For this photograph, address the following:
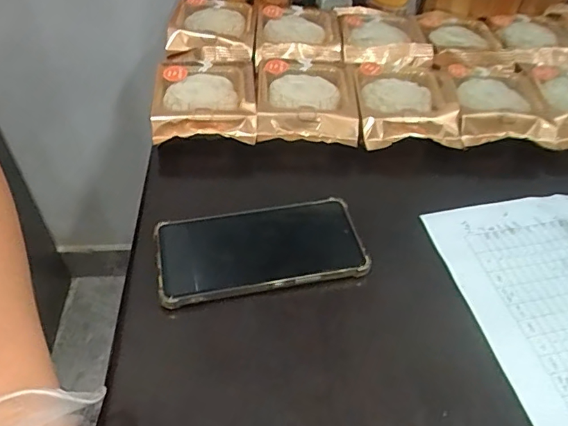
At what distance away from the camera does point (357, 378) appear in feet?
1.056

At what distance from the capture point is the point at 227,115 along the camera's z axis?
1.479 ft

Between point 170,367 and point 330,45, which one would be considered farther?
point 330,45

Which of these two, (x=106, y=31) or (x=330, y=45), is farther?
(x=106, y=31)

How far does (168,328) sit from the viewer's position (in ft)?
1.129

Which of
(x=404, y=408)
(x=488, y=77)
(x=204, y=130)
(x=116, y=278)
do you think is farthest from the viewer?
(x=116, y=278)

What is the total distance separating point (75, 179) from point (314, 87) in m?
0.720

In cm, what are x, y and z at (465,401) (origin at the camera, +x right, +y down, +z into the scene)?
(11.9, 12.4, 31.5)

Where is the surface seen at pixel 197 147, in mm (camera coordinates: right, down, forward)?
(-83, -62, 458)

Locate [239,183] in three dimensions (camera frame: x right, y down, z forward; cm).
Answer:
(-4.4, -3.0, 47.5)

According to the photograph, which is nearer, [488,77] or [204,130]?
[204,130]

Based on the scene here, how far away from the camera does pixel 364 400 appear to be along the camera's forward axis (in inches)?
12.32

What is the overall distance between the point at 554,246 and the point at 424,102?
179 millimetres

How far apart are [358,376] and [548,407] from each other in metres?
0.125

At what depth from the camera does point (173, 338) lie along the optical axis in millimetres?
339

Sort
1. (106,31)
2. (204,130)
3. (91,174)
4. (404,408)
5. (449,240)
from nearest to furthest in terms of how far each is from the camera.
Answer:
(404,408)
(449,240)
(204,130)
(106,31)
(91,174)

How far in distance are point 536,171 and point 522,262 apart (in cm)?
12.7

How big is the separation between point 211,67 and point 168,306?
0.271 metres

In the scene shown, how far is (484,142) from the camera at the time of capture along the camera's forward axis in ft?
1.514

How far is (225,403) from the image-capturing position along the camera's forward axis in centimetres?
31.0

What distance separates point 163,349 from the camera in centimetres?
33.2

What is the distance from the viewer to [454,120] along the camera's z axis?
18.14 inches

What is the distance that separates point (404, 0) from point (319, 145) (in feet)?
0.911
